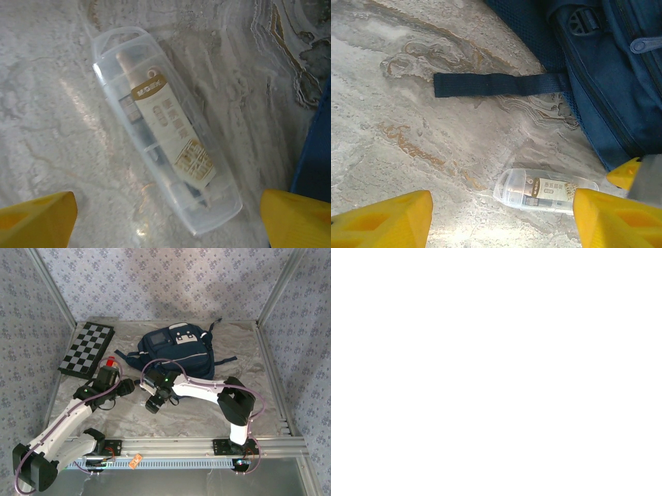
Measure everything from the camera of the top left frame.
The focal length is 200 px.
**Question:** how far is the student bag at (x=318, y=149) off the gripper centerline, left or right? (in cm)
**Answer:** right by 9.6 cm

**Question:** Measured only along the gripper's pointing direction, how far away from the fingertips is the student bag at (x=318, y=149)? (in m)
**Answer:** 0.039 m

